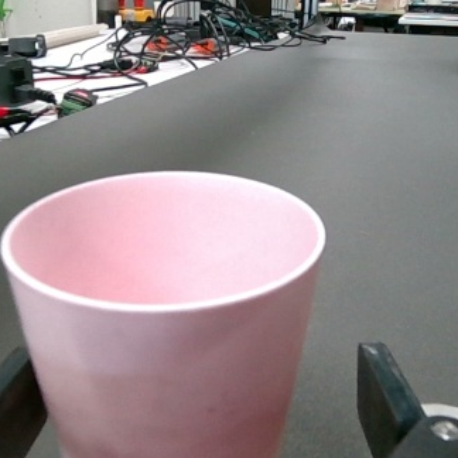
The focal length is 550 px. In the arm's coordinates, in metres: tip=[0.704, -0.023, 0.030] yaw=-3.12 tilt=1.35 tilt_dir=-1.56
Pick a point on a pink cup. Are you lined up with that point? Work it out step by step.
Pink cup: at (164, 283)
Spot straight below the gripper: (207, 450)
Error right in the image: about -0.012 m
Error up in the image: about 0.013 m
Image right, in the arm's axes = (cos(yaw), sin(yaw)) = (cos(-3.12), sin(-3.12)) = (-1.000, -0.022)
Image up, in the arm's axes = (-sin(yaw), cos(yaw)) = (0.022, -1.000)
Move = error right * image right + error up * image up = -0.012 * (-1.000, -0.022) + 0.013 * (0.022, -1.000) = (0.012, -0.013) m
Target = tip + move = (0.704, -0.023) + (0.012, -0.013) = (0.716, -0.036) m
Distance to move = sqrt(0.012^2 + (-0.013)^2) = 0.018 m
Lined up (within 0.02 m)? 0.018 < 0.02, so yes
